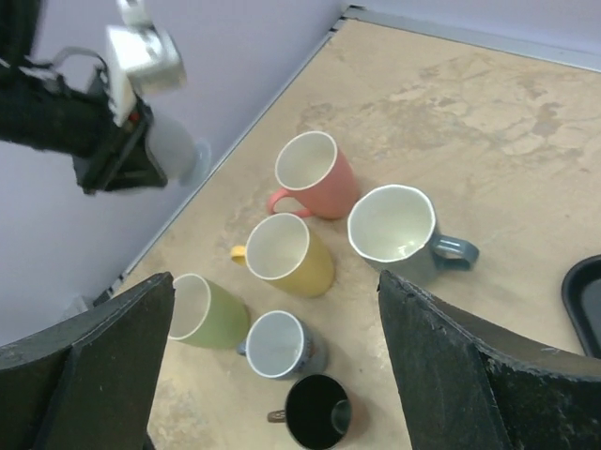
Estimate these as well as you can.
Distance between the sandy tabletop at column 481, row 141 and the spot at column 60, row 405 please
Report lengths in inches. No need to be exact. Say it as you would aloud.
Twenty-one inches
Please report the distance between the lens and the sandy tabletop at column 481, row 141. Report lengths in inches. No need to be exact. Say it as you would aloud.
Twenty inches
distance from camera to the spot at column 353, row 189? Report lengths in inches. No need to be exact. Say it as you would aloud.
Twenty-one inches
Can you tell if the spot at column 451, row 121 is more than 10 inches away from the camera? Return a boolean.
True
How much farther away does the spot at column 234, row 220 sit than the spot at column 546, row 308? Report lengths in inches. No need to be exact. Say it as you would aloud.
Nine inches
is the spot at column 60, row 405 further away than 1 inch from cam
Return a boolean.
True
